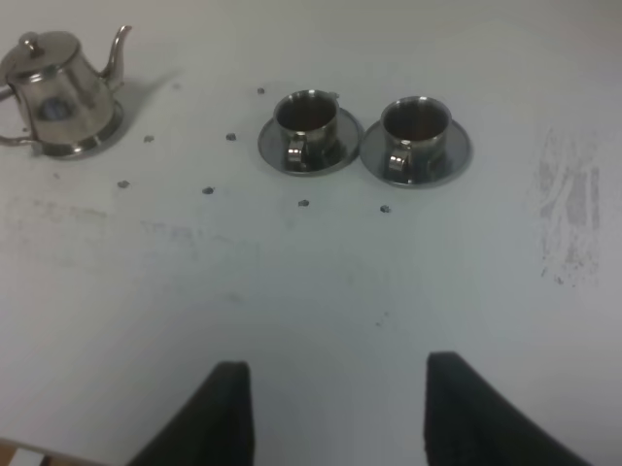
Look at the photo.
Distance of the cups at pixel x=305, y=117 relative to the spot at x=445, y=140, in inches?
Approximately 5.0 inches.
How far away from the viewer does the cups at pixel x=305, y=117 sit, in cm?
About 53.4 centimeters from the camera.
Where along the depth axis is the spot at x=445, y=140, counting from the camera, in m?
0.491 meters or so.
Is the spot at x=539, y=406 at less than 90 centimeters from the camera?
yep
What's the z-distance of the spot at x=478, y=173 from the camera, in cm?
Depth: 50.0 centimeters.
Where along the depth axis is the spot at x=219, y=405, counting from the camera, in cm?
Estimated at 9.6 centimeters.
